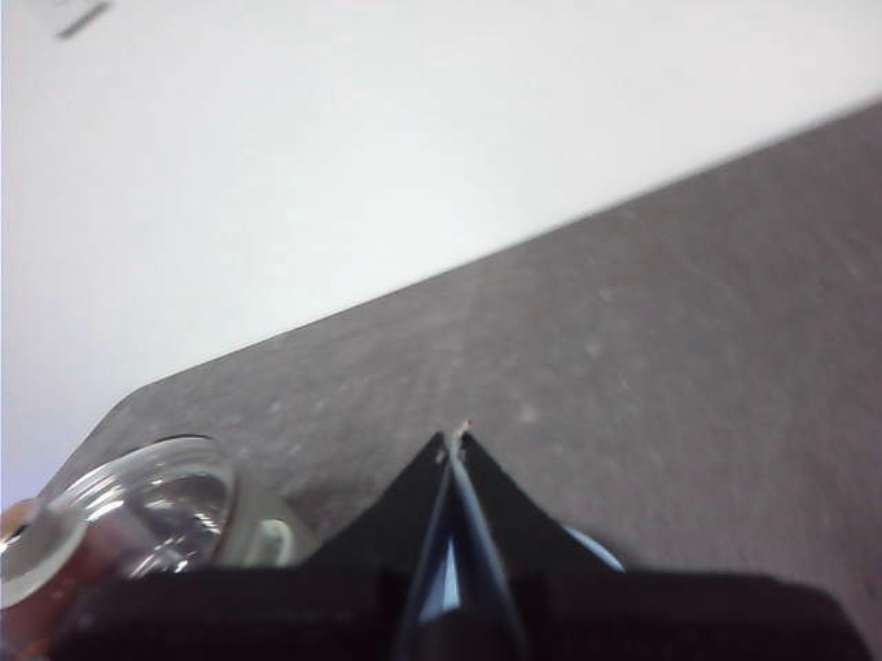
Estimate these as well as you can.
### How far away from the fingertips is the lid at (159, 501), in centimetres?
43.6 cm.

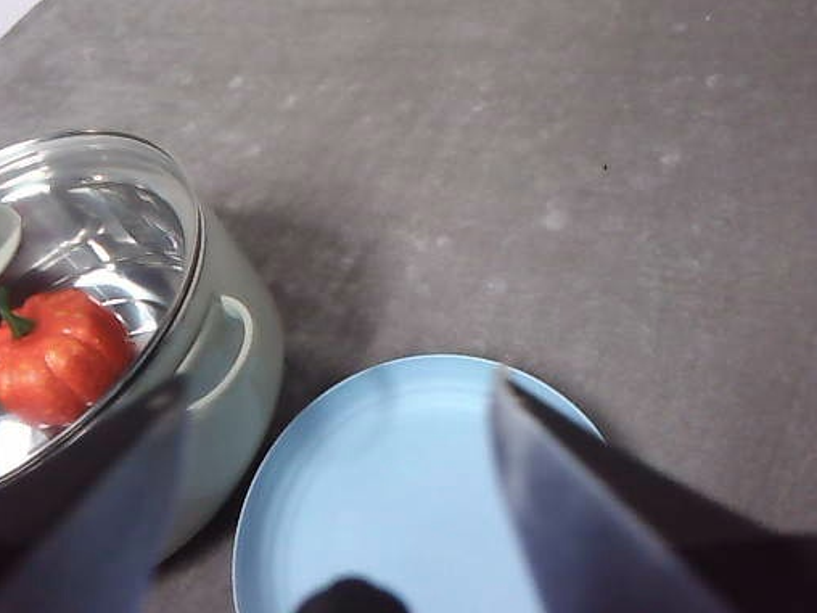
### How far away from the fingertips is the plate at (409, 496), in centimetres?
28.3 cm.

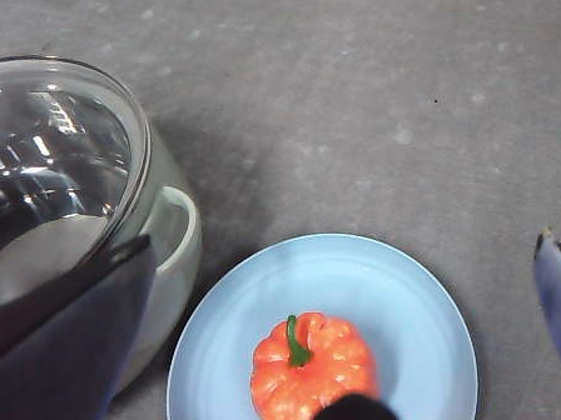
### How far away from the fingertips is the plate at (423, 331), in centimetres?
29.3 cm.

